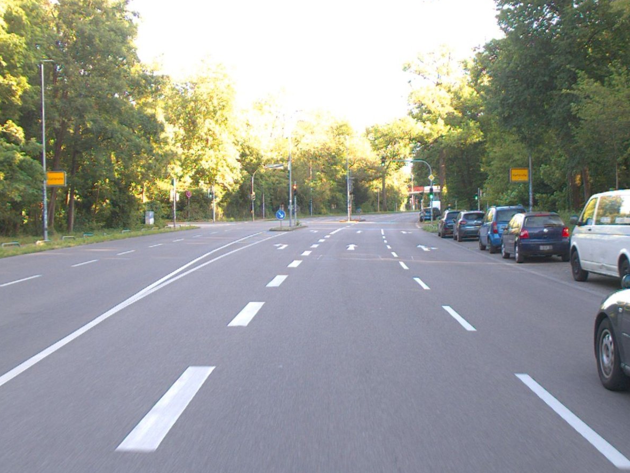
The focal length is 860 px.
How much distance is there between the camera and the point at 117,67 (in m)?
48.1

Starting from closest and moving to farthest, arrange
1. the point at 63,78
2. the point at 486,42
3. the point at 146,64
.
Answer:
the point at 486,42
the point at 63,78
the point at 146,64

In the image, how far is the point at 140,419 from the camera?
640cm

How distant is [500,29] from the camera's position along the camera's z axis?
133 ft

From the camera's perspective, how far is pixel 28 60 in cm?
3753

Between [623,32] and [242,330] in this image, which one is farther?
[623,32]

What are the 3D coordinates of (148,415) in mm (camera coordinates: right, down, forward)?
(-1250, 1274, 6534)

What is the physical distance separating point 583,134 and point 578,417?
30828 mm

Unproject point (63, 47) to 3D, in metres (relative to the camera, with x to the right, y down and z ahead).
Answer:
(-14.20, -10.16, 48.84)

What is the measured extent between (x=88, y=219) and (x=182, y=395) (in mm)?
57544

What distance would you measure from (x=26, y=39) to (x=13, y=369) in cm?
3228

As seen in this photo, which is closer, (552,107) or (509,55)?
(552,107)

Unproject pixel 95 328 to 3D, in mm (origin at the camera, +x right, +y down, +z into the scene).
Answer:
(-2834, 1132, 11275)

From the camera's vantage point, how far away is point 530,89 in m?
40.4

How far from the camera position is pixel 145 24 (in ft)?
212

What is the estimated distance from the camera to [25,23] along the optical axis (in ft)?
121

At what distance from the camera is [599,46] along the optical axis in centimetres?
4019

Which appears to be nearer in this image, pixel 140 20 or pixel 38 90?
pixel 38 90

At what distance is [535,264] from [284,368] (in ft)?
57.2

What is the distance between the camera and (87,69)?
160 feet

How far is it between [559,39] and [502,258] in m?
15.1

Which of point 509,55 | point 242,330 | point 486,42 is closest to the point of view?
point 242,330

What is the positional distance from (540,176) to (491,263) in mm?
29443
